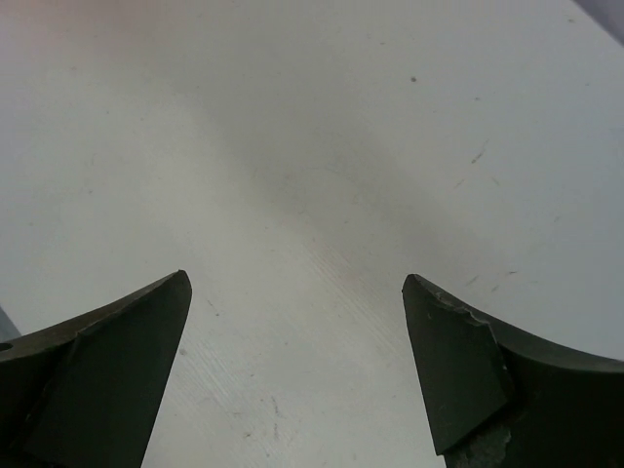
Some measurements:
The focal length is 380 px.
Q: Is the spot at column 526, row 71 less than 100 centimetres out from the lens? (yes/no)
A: yes
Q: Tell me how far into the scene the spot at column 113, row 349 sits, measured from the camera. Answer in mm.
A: 92 millimetres
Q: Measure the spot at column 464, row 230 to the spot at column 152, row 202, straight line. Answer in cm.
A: 32.4 centimetres
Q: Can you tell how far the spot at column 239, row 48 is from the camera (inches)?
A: 16.7 inches
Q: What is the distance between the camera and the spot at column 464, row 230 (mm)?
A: 395 millimetres
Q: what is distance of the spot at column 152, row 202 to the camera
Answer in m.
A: 0.392 metres
